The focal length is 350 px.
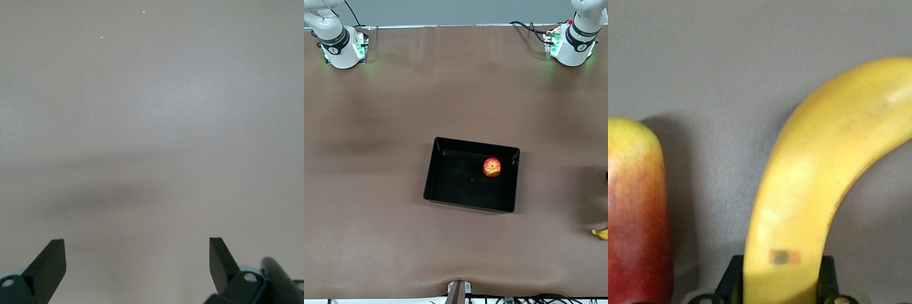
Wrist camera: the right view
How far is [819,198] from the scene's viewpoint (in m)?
0.128

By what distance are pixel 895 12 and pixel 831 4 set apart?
0.102 ft

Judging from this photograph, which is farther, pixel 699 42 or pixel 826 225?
pixel 699 42

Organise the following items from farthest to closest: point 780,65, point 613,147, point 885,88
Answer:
point 780,65
point 613,147
point 885,88

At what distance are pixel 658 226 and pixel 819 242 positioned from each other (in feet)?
0.236

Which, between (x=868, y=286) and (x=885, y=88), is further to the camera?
(x=868, y=286)

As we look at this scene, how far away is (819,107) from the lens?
132mm

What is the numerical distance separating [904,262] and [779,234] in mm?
72

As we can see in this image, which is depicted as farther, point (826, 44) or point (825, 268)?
point (826, 44)

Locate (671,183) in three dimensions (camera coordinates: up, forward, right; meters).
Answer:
(-0.016, 0.188, -0.046)

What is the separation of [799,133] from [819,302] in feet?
0.214

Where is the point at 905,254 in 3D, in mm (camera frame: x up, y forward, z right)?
(-49, 158, 70)

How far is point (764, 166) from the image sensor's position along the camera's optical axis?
175 mm

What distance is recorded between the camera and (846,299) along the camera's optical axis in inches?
4.57

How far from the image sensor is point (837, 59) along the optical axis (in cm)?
16.5

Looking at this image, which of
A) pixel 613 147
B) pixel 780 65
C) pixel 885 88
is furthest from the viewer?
pixel 780 65

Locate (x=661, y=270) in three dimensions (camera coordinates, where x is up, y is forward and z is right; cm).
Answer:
(-5.2, 15.5, -4.2)

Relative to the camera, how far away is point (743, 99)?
17.7 centimetres

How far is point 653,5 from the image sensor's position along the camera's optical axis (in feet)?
0.622

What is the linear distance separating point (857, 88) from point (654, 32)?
117 millimetres

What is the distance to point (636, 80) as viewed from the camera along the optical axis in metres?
0.192

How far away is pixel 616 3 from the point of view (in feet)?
0.640

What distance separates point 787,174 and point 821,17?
8.5 cm
